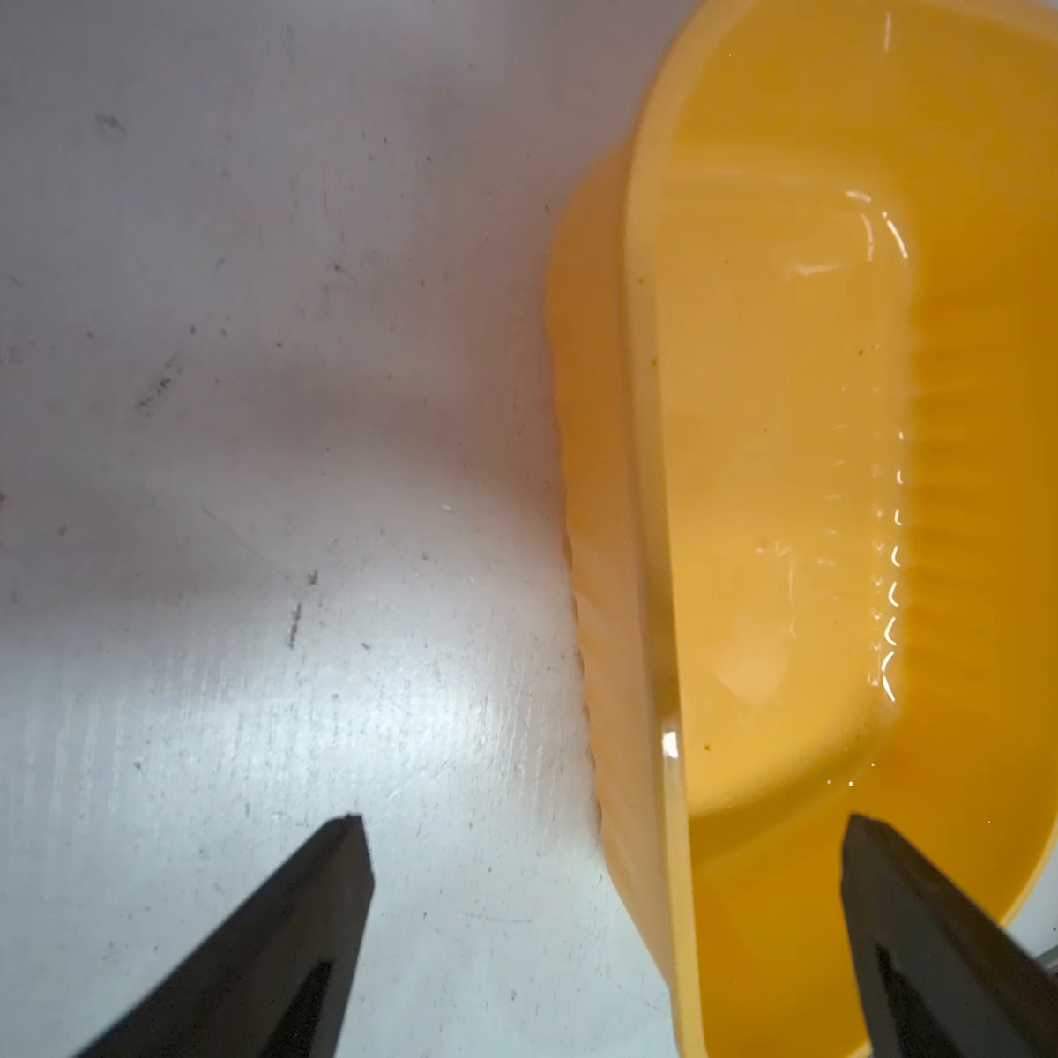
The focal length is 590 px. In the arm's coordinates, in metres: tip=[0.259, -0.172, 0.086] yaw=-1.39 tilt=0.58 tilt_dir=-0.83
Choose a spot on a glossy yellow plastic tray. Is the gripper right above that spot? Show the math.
Glossy yellow plastic tray: at (841, 280)
Spot straight below the gripper: (465, 676)
Offset right in the image ≈ 0.127 m
Offset up in the image ≈ 0.105 m
Image right, in the arm's axes = (cos(yaw), sin(yaw)) = (cos(-1.39), sin(-1.39)) = (0.180, -0.984)
Image up, in the arm's axes = (-sin(yaw), cos(yaw)) = (0.984, 0.180)
Move = offset right × image right + offset up × image up = 0.127 × (0.180, -0.984) + 0.105 × (0.984, 0.180) = (0.126, -0.106) m
New position = tip + move = (0.259, -0.172) + (0.126, -0.106) = (0.385, -0.278) m
Distance to move = √(0.126² + (-0.106)²) = 0.165 m
Lined up (within 0.02 m)? 0.165 ≥ 0.02, so no
